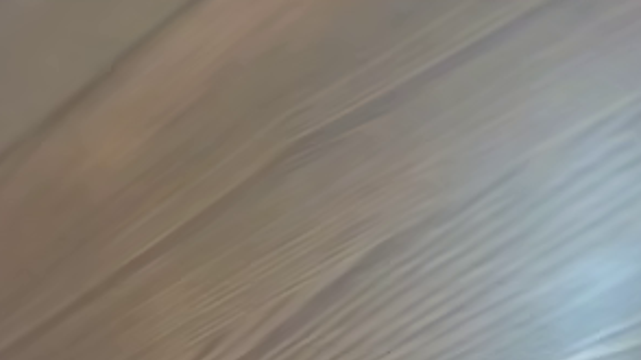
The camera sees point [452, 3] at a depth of 491 millimeters.
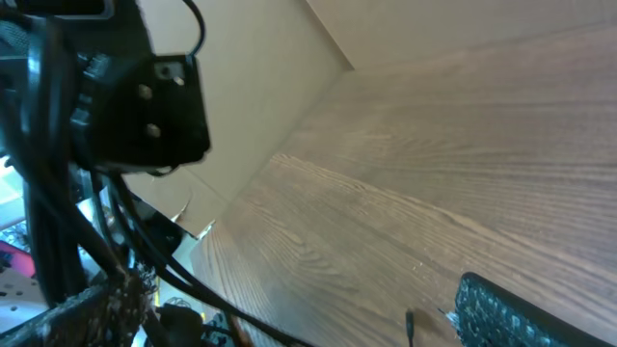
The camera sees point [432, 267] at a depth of 398 millimeters.
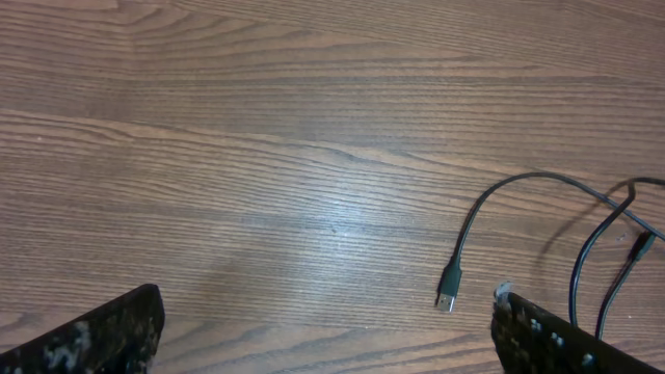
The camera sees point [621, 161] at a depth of 360 millimeters.
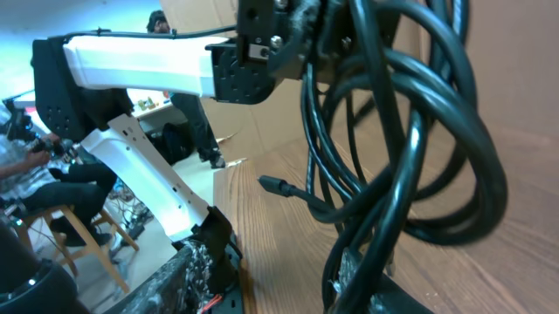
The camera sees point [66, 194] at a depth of 1593 millimeters.
